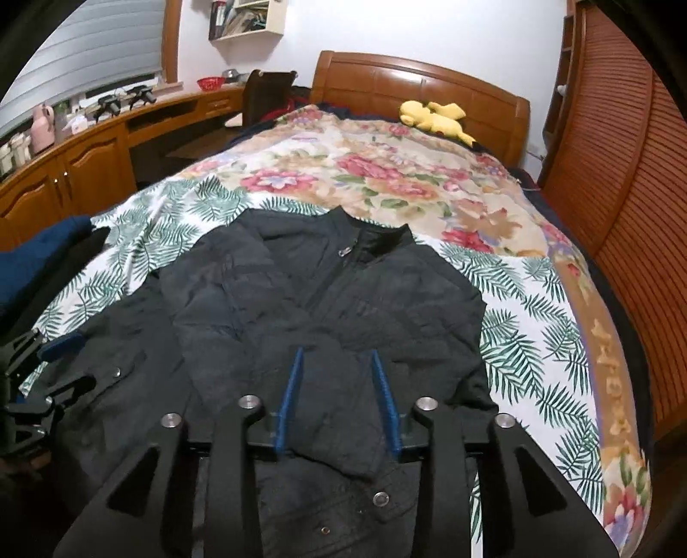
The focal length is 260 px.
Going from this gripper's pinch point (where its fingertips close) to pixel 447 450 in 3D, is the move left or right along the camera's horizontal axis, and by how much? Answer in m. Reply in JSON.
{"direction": "right", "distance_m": 0.029}

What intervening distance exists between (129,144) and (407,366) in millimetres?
1424

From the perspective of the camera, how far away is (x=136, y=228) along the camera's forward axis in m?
0.478

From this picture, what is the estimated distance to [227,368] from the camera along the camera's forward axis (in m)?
0.274

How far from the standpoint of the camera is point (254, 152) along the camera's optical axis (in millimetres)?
890

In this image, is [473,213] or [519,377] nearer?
[519,377]

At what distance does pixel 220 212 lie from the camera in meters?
0.537

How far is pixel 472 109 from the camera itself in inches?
48.36

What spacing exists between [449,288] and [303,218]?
0.304m

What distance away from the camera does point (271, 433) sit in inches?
2.63

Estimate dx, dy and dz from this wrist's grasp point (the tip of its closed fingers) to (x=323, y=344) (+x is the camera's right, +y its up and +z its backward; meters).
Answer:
(-0.017, -0.036, -0.190)

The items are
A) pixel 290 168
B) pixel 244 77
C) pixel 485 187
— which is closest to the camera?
pixel 290 168

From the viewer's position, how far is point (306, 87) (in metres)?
1.502

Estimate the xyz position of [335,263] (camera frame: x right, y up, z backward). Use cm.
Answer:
(-0.1, 3.5, -43.5)

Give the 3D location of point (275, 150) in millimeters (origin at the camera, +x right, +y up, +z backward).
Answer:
(-238, 523, -914)

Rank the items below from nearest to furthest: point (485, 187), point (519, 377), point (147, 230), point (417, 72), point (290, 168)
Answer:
1. point (519, 377)
2. point (147, 230)
3. point (290, 168)
4. point (485, 187)
5. point (417, 72)

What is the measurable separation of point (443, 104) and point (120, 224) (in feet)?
5.715

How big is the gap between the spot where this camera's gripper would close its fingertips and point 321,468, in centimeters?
15.0

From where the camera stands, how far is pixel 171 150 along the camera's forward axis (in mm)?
1173

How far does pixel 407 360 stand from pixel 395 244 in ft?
0.782

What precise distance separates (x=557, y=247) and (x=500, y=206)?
0.258 metres

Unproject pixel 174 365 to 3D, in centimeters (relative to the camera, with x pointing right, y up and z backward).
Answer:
(-18.9, -9.4, -25.8)

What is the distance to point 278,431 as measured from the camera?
0.068 m

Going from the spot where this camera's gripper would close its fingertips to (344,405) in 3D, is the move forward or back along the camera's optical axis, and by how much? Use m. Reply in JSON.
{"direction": "forward", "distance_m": 0.118}

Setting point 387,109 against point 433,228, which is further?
point 387,109

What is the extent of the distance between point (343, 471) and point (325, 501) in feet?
0.111

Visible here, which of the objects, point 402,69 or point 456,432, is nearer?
point 456,432
